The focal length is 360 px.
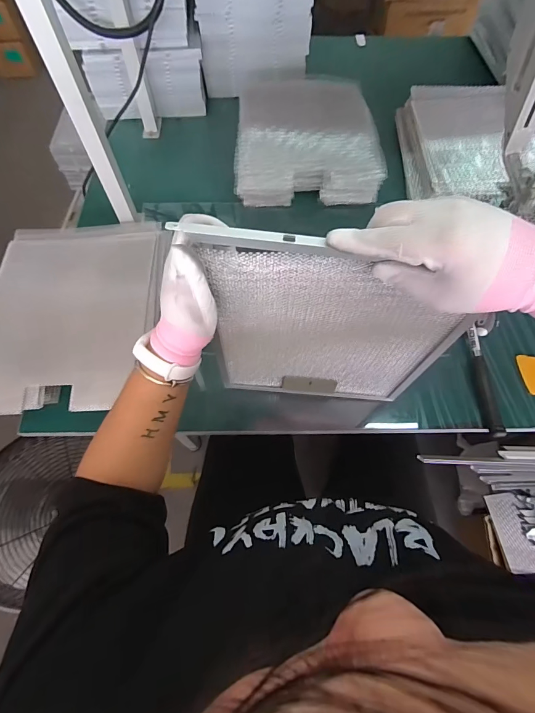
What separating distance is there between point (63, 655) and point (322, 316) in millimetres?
340

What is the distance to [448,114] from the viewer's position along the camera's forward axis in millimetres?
897

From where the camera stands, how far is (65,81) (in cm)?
48.3

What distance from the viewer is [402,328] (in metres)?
0.401

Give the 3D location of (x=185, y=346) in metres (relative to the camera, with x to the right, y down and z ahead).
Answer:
(-0.077, -0.010, 0.335)

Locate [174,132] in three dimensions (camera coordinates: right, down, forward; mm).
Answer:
(-236, -565, 900)

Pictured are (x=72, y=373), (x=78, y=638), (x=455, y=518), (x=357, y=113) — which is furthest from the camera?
(x=455, y=518)

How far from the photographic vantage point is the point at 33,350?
22.53 inches

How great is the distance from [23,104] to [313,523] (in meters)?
2.243

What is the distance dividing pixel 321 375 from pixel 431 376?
2.478 ft

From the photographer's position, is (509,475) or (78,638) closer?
(78,638)

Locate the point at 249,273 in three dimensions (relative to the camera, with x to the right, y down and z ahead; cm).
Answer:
(-1.6, -7.5, 32.1)

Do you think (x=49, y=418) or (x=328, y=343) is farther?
(x=49, y=418)

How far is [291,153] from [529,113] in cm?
47.2

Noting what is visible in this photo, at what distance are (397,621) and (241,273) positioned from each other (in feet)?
0.893

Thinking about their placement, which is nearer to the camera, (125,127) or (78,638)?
(78,638)

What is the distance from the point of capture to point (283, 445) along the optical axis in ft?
2.548

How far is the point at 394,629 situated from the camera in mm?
100

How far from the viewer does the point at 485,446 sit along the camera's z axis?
3.723ft

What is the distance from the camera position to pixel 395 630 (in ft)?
0.326

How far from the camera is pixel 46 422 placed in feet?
1.872

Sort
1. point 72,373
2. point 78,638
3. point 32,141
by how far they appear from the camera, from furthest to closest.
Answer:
point 32,141 > point 72,373 > point 78,638

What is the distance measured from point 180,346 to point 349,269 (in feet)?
0.556
